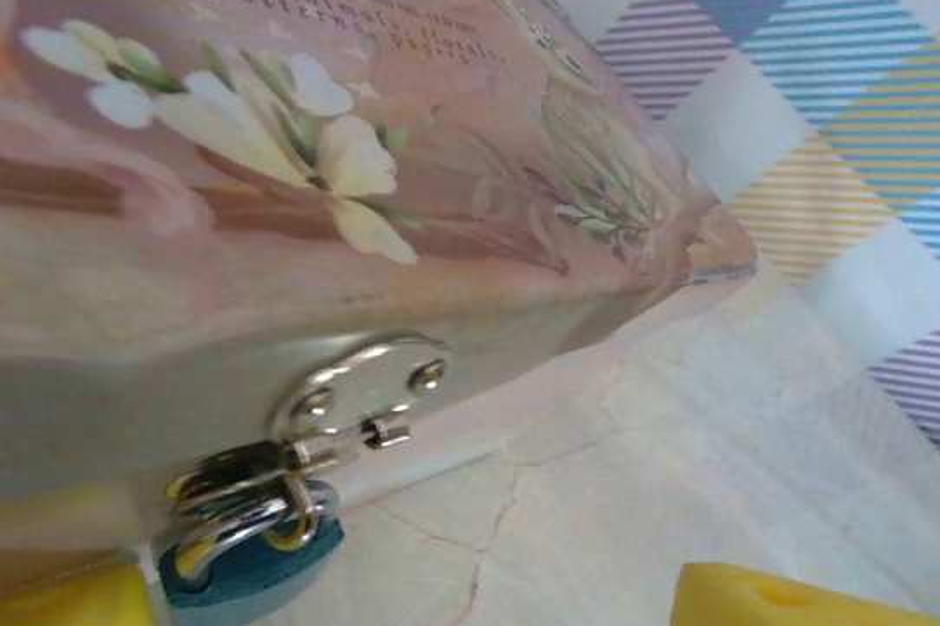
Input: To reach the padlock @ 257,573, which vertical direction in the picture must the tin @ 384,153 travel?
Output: Down.
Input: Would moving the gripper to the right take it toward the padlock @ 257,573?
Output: No.
